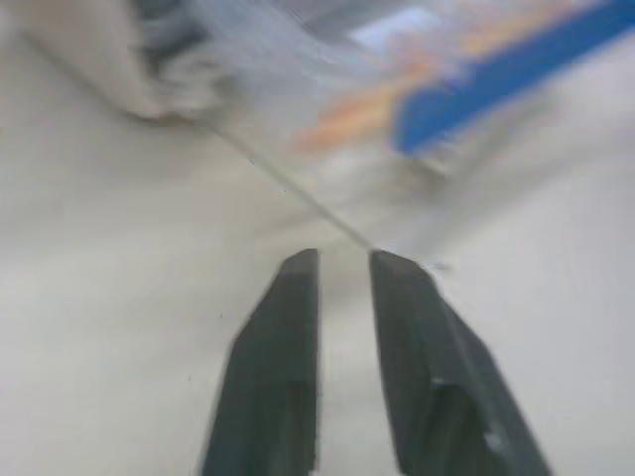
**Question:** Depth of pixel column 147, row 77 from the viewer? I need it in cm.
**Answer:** 18.5 centimeters.

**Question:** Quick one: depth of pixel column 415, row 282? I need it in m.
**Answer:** 0.076 meters.

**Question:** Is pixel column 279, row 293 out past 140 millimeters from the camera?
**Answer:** No.

